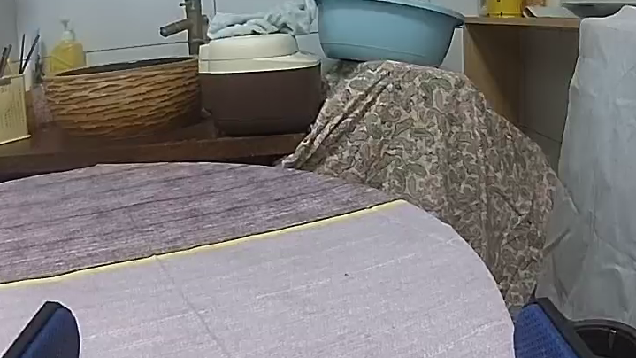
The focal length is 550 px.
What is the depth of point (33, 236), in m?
0.560
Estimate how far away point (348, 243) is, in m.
0.523
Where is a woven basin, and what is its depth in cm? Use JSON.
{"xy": [141, 98], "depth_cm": 106.3}
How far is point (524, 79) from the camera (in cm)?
146.6
